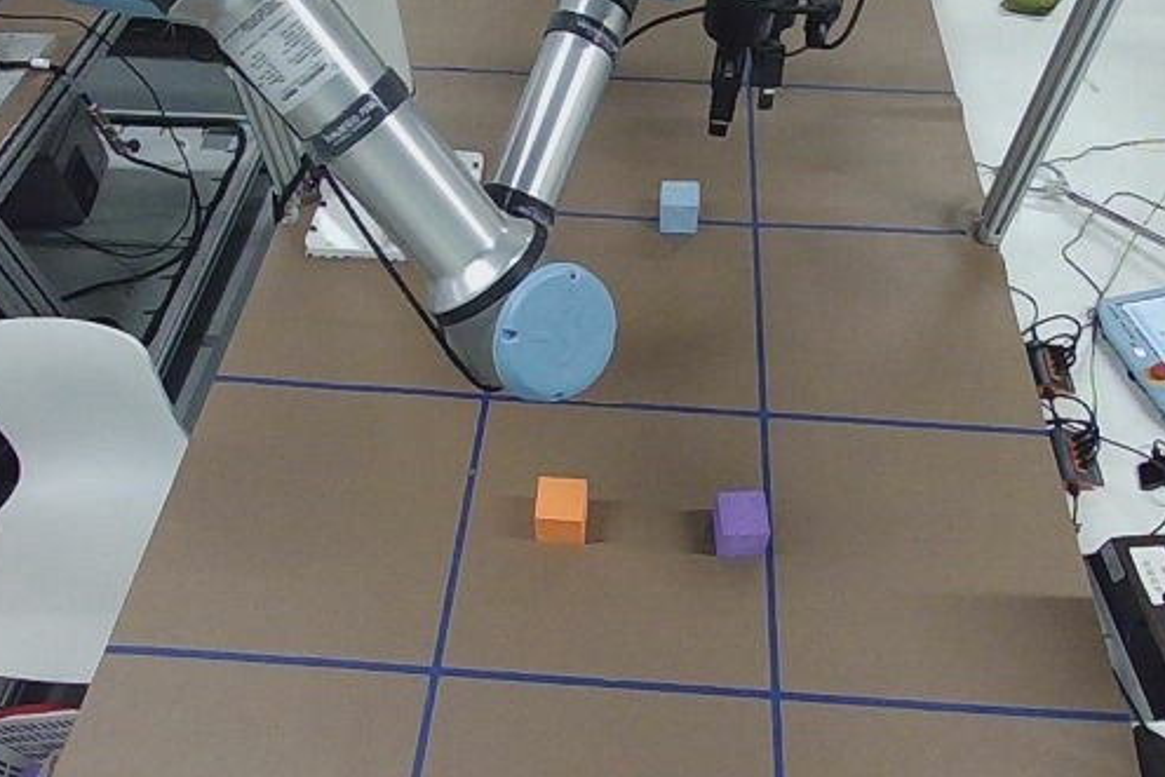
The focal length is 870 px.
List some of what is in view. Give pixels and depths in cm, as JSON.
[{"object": "reacher grabber stick", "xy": [1051, 179], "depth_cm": 168.0}]
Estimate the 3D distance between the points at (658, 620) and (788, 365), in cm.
45.0
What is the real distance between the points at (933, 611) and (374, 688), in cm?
67.6
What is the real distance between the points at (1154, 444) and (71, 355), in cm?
173.1
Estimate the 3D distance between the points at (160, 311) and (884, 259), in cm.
185.6
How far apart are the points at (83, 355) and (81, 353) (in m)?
0.005
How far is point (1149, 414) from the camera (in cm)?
135.8
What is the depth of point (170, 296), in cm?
232.1
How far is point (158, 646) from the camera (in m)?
1.033
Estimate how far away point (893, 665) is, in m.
1.026
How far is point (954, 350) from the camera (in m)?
1.300
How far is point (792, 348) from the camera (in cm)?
130.4
